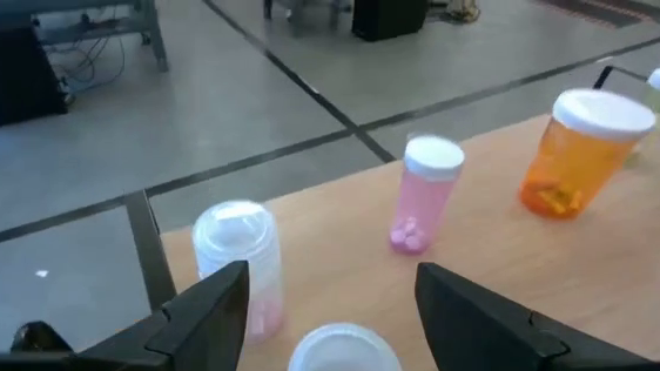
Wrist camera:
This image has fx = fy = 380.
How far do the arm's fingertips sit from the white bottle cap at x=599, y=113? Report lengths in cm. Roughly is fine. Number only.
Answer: 18
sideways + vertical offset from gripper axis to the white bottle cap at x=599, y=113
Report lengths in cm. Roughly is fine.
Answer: 14 right and 4 up
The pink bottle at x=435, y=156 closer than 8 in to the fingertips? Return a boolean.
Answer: true
